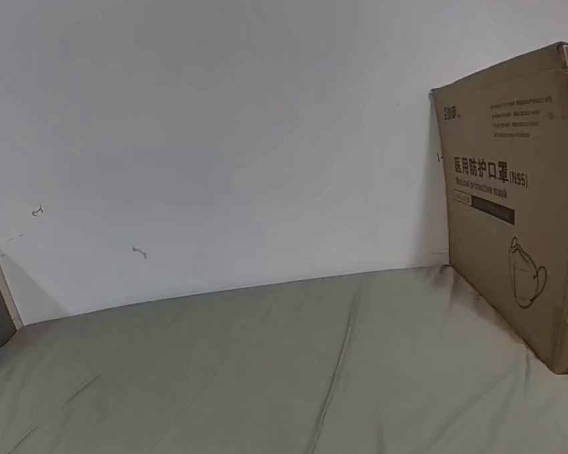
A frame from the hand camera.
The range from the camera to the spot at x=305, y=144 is 1.07 meters.
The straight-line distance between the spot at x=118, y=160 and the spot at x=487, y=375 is 1.08 meters.
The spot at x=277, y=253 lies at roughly 1.12 meters from the camera.
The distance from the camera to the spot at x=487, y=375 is 0.53 meters.
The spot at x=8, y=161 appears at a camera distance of 1.08 meters.
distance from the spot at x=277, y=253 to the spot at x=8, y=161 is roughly 0.97 meters
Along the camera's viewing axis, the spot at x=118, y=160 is 1.08 meters out.
